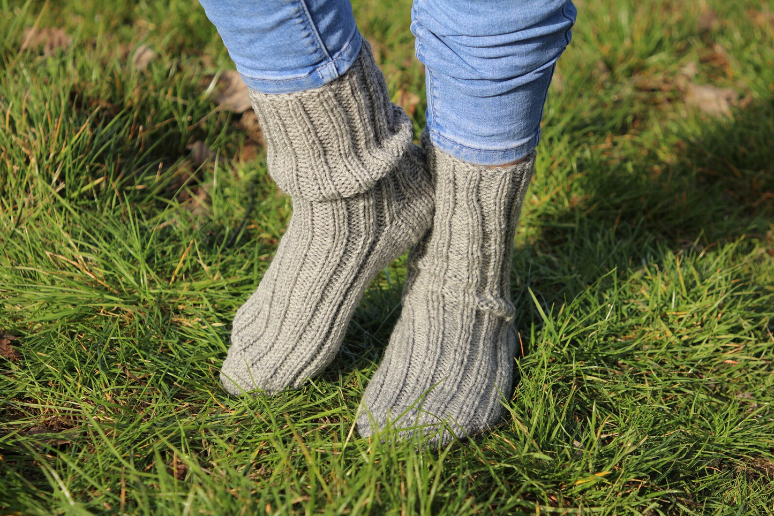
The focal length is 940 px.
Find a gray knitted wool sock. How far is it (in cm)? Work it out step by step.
Location: (329, 221)
Edges: (273, 392), (369, 48)
Size in pixels = √((369 − 273)² + (392 − 48)²) = 357 px
Physical size ≈ 30.8 cm
Depth = focal length × physical size / size in pixels = 940 × 30.8 / 357 = 81.1 cm
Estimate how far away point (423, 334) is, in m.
0.88
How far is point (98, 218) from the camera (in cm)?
101.4
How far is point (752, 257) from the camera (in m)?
1.12
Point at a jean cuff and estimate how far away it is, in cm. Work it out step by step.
Location: (313, 74)
Edges: (252, 89), (359, 52)
Size in pixels = √((359 − 252)² + (89 − 52)²) = 113 px
Physical size ≈ 8.6 cm
Depth = focal length × physical size / size in pixels = 940 × 8.6 / 113 = 71.5 cm
